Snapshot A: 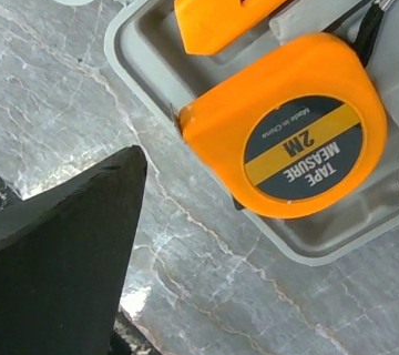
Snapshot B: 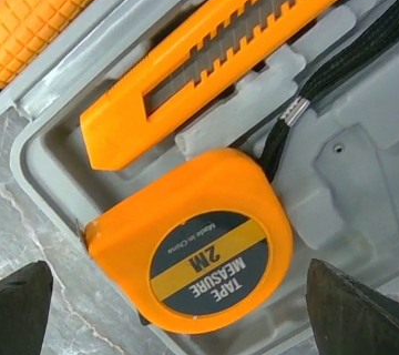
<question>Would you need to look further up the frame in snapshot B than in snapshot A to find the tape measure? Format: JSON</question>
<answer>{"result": "no"}</answer>
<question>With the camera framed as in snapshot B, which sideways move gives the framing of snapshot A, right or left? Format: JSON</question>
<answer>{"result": "left"}</answer>
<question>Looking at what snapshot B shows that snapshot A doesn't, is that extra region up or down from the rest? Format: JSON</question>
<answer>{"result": "up"}</answer>
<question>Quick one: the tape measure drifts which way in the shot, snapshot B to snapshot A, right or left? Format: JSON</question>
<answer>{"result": "right"}</answer>
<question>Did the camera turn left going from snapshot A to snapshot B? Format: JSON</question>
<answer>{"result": "no"}</answer>
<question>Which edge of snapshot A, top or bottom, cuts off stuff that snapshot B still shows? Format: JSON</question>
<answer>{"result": "top"}</answer>
